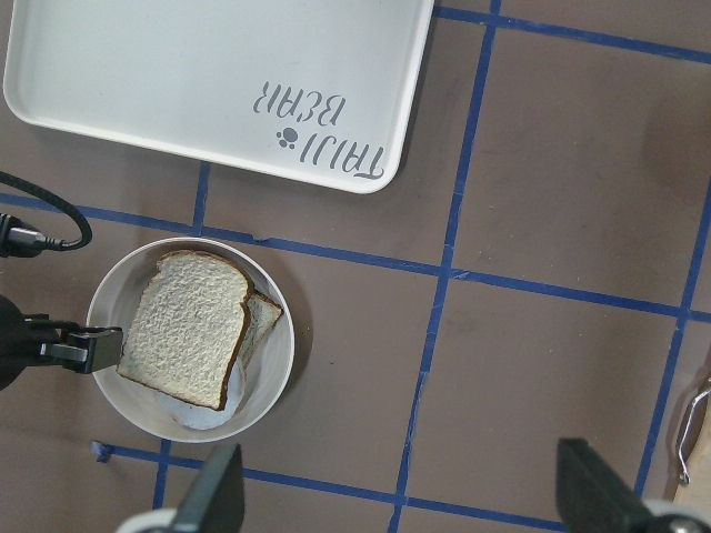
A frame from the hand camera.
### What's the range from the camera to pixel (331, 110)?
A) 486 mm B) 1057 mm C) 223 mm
A

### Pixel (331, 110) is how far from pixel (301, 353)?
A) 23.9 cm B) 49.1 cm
A

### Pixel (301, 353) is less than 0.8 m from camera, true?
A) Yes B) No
A

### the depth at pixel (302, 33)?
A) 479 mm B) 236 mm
A

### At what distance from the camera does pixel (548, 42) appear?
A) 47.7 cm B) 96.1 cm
A

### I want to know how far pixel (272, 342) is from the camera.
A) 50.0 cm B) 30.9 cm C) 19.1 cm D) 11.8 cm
A

